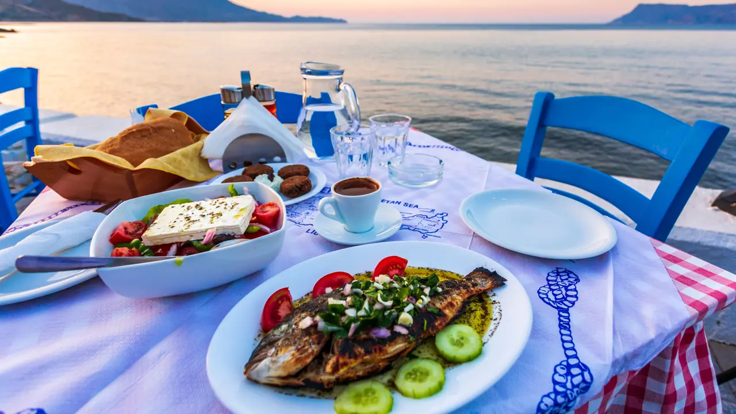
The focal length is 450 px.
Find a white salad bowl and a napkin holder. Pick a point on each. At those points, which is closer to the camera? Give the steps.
White salad bowl: at (187, 265), depth ≈ 44.6 cm
Napkin holder: at (250, 140), depth ≈ 83.4 cm
Depths: 44.6 < 83.4
Closer: white salad bowl
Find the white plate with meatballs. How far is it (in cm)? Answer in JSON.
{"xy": [281, 179], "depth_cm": 74.8}
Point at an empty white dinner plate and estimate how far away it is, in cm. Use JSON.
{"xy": [538, 224], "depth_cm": 62.7}
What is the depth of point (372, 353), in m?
0.38
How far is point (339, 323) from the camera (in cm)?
40.8
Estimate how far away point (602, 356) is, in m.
0.41
